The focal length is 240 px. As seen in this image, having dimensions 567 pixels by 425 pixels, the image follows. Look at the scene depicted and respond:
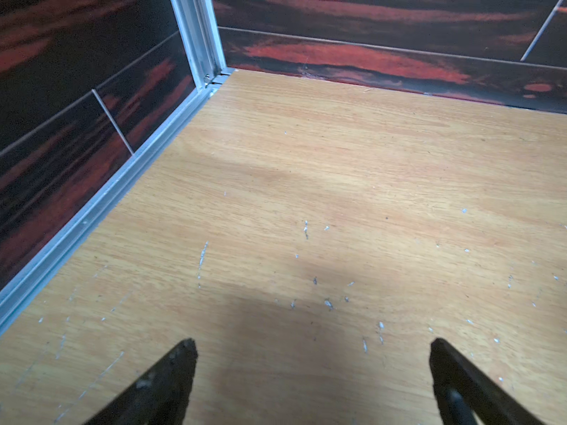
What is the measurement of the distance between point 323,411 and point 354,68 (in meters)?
0.39

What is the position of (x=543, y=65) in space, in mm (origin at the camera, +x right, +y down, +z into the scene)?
(342, -182, 284)

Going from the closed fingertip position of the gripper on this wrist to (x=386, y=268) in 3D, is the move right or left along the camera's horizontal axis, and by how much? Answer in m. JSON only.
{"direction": "right", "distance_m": 0.072}

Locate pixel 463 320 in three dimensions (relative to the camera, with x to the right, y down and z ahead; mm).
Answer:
(125, 70, 153)

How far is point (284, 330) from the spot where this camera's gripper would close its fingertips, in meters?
0.07

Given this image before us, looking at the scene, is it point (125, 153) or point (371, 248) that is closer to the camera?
point (371, 248)

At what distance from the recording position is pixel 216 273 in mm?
188

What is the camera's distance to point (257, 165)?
25.8cm

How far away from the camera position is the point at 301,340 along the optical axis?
0.16 m

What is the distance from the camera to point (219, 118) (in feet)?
1.05

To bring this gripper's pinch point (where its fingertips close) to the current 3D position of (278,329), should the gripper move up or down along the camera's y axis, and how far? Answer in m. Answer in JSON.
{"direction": "down", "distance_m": 0.023}

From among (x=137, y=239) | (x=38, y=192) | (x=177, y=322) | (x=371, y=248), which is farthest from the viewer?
(x=38, y=192)

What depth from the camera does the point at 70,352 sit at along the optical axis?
0.536 ft

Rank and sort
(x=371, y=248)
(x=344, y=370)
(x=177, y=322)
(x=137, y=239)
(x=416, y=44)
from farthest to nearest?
(x=416, y=44)
(x=137, y=239)
(x=371, y=248)
(x=177, y=322)
(x=344, y=370)

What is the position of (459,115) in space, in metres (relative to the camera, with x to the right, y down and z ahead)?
(0.240, -0.123, 0.303)

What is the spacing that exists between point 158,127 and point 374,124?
0.30 metres

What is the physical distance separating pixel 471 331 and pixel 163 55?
0.46 metres

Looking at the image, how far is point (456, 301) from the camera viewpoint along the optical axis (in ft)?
0.53

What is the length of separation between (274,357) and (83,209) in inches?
10.24

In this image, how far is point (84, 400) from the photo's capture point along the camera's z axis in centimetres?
14.7

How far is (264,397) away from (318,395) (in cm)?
3.1

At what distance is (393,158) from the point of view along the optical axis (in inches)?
10.03

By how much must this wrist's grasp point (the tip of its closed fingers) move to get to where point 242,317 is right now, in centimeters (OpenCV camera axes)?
(-3.6, 1.7, 7.2)

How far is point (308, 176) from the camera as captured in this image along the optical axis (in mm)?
244

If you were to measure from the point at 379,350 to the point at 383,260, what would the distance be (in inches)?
2.44

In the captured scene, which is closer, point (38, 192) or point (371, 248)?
point (371, 248)
